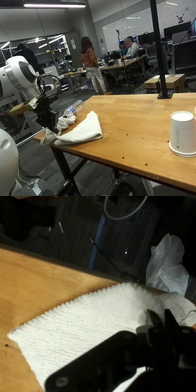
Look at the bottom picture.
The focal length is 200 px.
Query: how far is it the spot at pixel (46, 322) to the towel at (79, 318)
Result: 4.7 centimeters
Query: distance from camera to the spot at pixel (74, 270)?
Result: 24.9 centimeters
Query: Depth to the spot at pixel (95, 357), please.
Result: 10.1 centimeters
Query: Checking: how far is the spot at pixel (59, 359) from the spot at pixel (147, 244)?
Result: 95.6 centimeters
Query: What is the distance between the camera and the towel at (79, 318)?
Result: 26.0 centimeters
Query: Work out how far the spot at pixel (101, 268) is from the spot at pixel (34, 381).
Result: 95.5 centimeters
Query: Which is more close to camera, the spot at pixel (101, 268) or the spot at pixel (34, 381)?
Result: the spot at pixel (34, 381)
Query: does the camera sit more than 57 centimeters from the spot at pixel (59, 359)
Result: no
